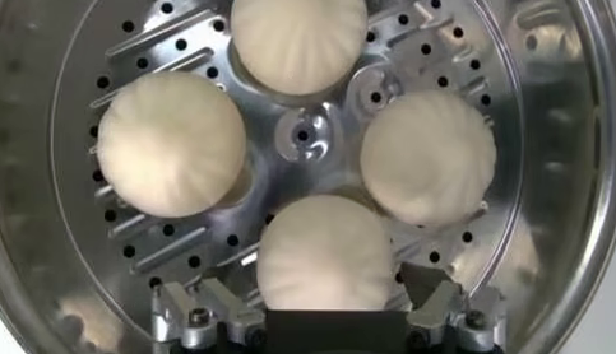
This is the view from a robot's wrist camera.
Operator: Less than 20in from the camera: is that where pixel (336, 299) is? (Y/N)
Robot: Y
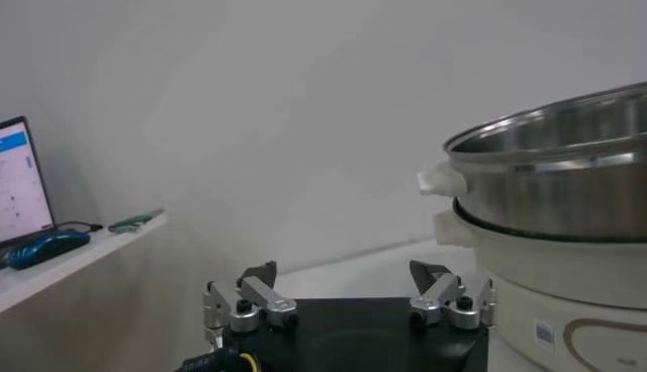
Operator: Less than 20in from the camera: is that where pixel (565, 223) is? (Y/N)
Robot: Y
